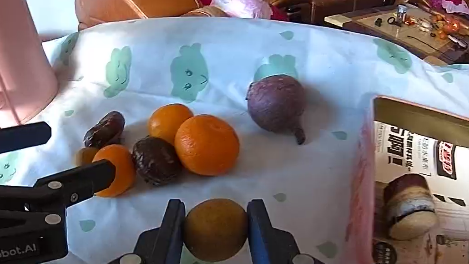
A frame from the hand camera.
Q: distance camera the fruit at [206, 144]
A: ~7.5 in.
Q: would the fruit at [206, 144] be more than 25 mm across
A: Yes.
